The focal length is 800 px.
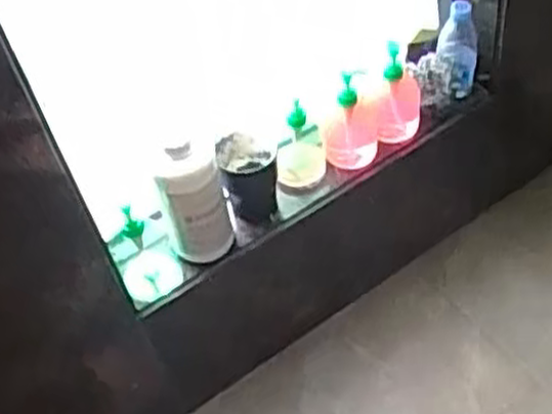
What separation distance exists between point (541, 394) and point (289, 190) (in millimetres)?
516

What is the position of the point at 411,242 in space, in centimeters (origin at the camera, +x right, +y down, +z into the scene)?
(21.6, 5.6, 127.0)

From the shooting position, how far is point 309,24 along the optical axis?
898mm

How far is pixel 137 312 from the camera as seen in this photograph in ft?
3.65

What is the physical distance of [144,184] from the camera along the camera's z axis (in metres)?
1.05

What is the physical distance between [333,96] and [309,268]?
0.850 ft

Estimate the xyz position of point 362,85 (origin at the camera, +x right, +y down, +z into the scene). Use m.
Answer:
(0.125, -0.175, 1.164)

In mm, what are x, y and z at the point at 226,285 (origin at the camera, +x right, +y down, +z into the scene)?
(-71, 115, 1181)

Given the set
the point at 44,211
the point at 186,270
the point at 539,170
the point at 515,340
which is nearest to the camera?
the point at 44,211

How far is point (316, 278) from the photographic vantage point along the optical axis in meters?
1.21

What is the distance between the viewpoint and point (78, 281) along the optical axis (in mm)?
1002

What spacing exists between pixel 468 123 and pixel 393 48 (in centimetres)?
21.6

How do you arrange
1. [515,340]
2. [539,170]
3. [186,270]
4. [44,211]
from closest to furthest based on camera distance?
1. [44,211]
2. [186,270]
3. [515,340]
4. [539,170]

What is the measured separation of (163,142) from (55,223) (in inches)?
6.42

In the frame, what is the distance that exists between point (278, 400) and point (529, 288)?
0.47 meters

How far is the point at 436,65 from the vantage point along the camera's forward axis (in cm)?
121.7

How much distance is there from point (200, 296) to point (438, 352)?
433 mm

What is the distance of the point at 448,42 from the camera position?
3.855ft

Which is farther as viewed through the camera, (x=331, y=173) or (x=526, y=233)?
(x=526, y=233)

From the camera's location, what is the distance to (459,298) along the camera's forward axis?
1.39 metres

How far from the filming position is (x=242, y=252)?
116.8 cm

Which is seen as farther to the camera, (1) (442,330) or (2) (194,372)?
(1) (442,330)

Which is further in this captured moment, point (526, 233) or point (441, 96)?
point (526, 233)
